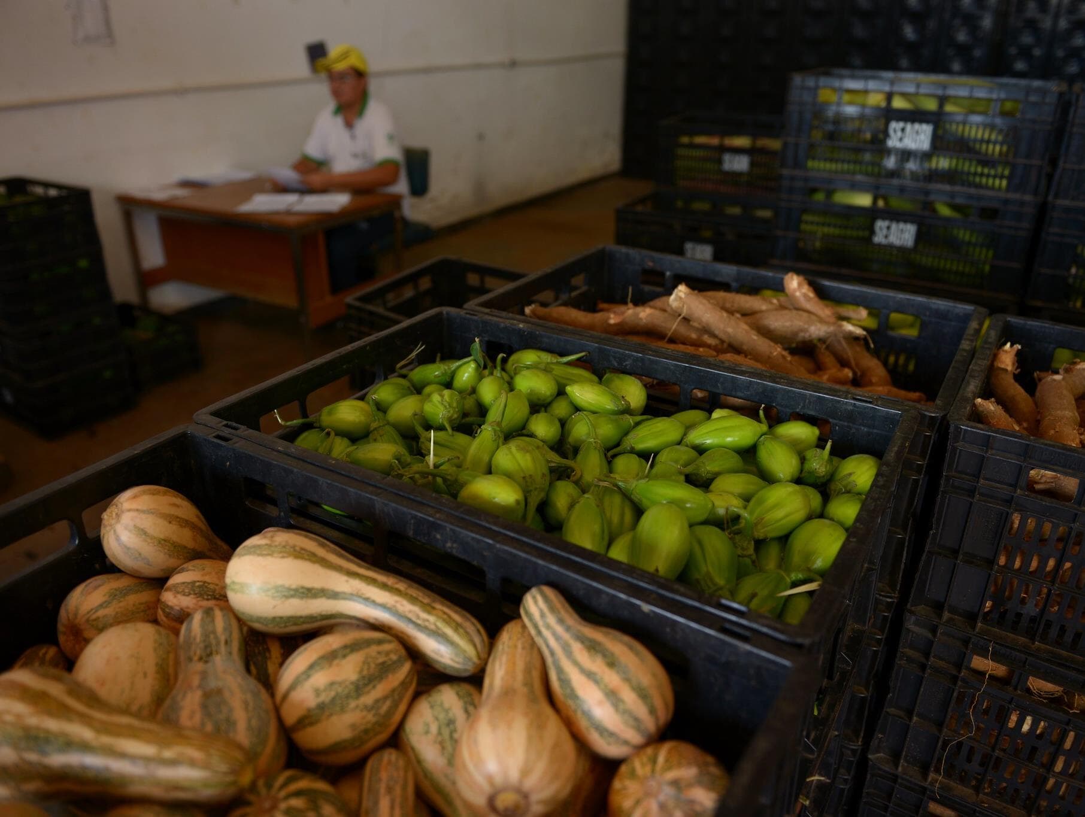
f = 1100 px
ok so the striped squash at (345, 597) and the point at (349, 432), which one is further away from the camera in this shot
The point at (349, 432), I'd say.
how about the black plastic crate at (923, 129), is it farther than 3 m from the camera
No.
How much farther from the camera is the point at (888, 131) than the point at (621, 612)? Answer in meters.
It's 1.03 m farther away.
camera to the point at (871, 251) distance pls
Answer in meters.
Estimated at 2.05 m.
